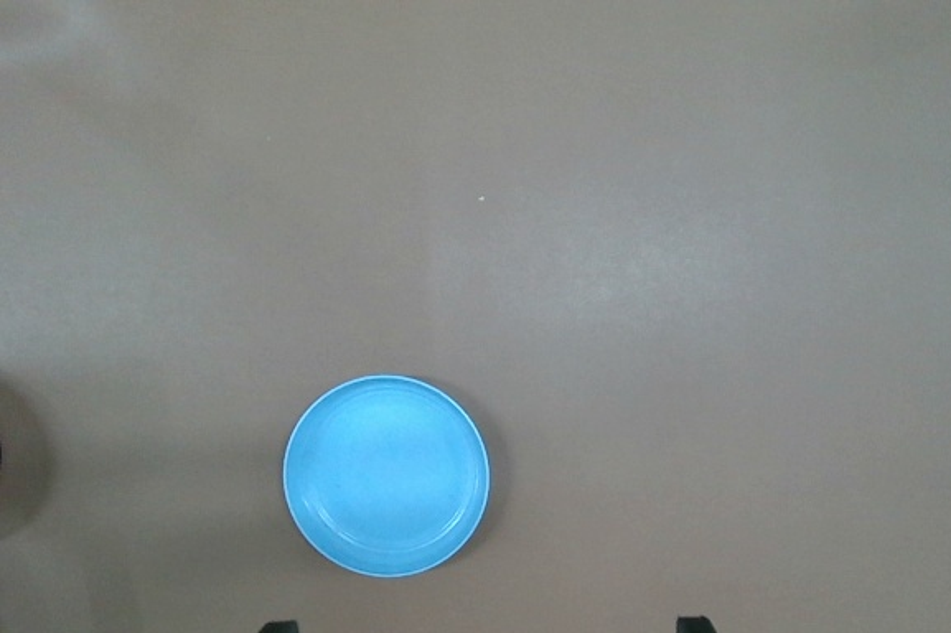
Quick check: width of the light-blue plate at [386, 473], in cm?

Approx. 19.6 cm.

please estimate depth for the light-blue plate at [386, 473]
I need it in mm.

Approx. 622 mm.

